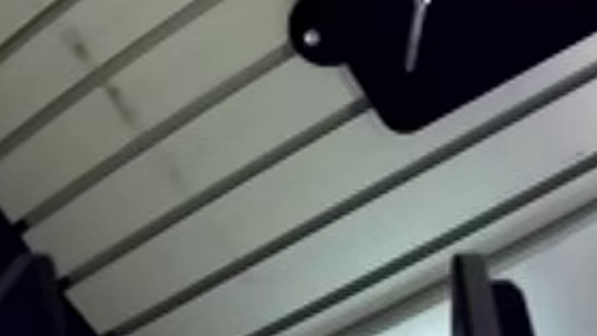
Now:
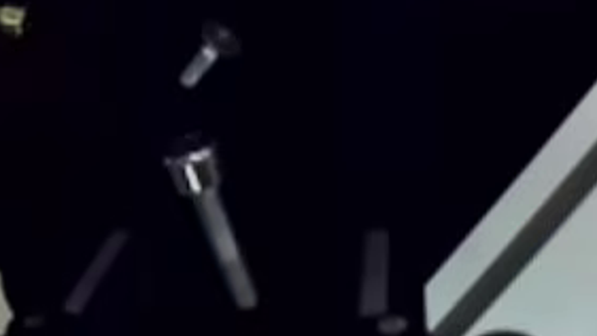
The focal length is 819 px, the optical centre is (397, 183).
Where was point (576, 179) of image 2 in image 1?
[573, 80]
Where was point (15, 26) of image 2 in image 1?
out of view
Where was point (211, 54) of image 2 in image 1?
out of view
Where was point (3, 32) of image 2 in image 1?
out of view
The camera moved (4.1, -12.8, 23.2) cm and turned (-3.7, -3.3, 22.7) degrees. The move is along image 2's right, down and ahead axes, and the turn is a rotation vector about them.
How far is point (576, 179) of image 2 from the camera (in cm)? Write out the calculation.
In image 1: (573, 80)
Lens distortion: small
Corrected for the turn = (573, 80) rotated by (3.7, 3.3, -22.7) degrees = (559, -46)
Shift in y = -46 - 179 = -225 px
Pixels from centre = -46 - 183 = -229 px
Depth = (focal length * move down - pixels from centre * move ahead) / shift = (819 * (-12.8) - (-229) * 23.2) / (-225) = (-10483.2 - (-5312.8)) / (-225) = -5170.4 / (-225) = 23.0 cm
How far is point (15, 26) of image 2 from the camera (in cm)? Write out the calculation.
In image 1: out of view, so can't triangulate
Depth ≈ 17.8 cm
